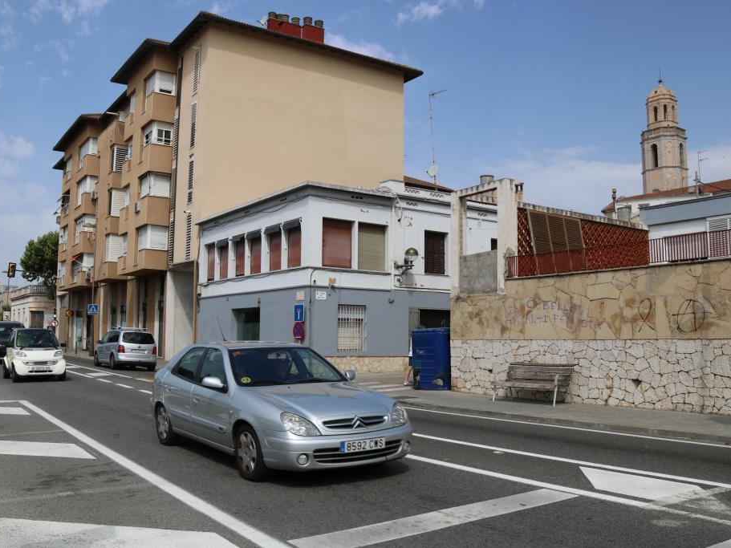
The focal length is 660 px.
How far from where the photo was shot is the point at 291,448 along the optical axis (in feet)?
21.3

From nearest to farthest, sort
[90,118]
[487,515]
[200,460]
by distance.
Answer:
[487,515] < [200,460] < [90,118]

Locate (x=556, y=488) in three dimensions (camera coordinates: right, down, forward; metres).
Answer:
(1.94, 2.17, 6.78)

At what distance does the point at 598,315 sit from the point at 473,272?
448 cm

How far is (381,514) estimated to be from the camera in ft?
18.9

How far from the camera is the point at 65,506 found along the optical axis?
6.05 m

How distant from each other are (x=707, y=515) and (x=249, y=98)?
32114 millimetres

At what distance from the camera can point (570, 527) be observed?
5.38 m

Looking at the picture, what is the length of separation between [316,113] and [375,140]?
3954 millimetres

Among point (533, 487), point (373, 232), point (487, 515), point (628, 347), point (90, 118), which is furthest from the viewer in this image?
point (90, 118)

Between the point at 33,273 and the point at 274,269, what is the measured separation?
2404 inches

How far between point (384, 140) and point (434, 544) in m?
35.3

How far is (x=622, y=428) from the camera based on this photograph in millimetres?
11816

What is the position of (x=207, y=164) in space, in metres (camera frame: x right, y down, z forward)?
(-8.03, -5.58, 33.58)

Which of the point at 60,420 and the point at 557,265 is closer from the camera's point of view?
the point at 60,420

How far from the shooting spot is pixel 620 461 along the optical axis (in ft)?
27.8

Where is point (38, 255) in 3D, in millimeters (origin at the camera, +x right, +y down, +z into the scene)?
(-38556, -2180, 77590)

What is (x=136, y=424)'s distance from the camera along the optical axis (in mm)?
11282

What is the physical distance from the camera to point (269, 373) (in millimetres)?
7910

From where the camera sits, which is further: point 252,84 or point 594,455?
point 252,84

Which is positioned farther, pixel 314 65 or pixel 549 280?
pixel 314 65

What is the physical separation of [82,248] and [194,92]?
920 inches

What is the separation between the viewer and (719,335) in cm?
1345
